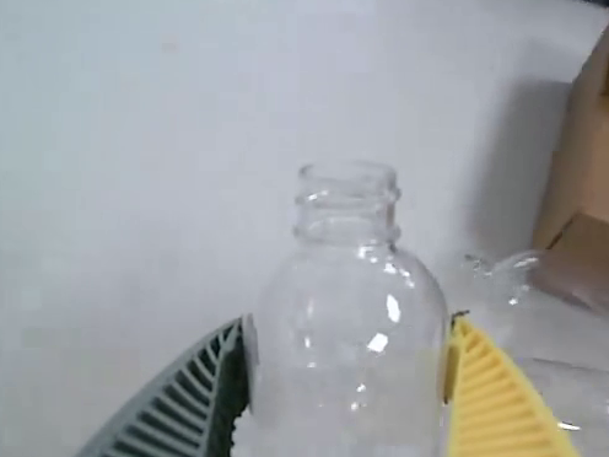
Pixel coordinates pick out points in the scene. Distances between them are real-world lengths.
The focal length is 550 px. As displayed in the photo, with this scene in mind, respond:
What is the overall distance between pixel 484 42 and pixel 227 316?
9.19 inches

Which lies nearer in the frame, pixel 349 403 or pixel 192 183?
pixel 349 403

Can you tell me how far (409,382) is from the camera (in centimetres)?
10.9

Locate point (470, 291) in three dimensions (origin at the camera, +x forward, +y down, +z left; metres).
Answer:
(0.236, 0.027, -0.072)

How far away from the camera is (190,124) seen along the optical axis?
295 millimetres

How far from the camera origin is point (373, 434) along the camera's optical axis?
0.353 ft

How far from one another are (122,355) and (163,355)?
1.6 cm

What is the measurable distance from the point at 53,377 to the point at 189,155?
0.123 meters

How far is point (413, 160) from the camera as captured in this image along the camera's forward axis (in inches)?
11.06

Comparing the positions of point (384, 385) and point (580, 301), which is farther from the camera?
point (580, 301)

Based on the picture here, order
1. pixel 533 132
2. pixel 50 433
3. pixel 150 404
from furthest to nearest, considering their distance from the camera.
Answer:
pixel 533 132
pixel 50 433
pixel 150 404

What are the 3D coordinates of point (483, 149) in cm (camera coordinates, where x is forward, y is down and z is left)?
(28.6, -4.1, -9.2)

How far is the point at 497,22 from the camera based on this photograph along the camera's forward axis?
1.153ft

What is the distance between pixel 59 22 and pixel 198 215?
175 mm

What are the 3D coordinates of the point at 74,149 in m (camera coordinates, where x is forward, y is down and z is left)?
(0.283, -0.039, 0.115)

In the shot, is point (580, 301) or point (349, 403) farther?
point (580, 301)

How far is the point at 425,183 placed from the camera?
27.2cm

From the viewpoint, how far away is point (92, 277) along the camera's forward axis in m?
0.238

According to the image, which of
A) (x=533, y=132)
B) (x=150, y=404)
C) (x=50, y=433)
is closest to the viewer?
(x=150, y=404)

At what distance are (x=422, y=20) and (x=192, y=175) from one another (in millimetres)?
183

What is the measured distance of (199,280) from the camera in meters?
0.237

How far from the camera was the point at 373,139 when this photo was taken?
290mm

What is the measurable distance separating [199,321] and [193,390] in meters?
0.125
